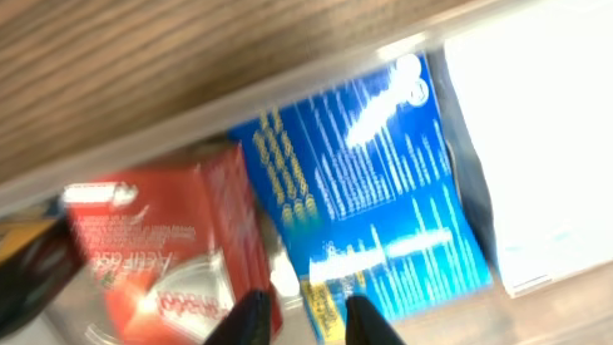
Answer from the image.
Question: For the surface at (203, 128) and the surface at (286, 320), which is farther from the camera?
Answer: The surface at (286, 320).

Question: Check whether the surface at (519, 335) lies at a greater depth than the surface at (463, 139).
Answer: Yes.

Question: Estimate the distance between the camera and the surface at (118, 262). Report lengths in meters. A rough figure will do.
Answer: ~0.16 m.

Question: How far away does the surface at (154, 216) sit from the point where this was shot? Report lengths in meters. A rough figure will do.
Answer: ~0.15 m.

